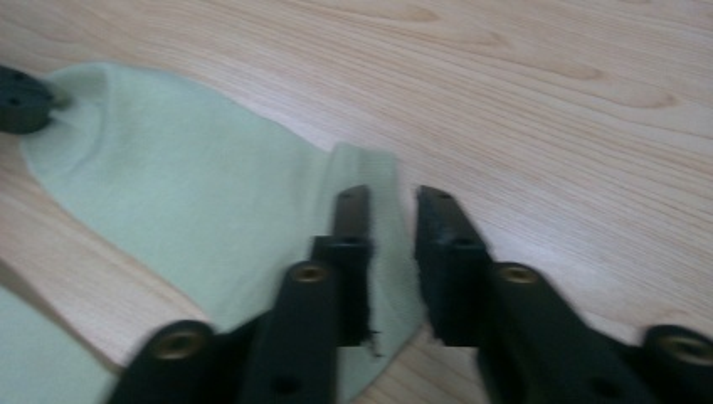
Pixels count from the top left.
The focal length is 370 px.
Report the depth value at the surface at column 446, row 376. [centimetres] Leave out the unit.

13

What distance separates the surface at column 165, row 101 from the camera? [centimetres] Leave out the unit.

16

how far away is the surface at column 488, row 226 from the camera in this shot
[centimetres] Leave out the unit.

15

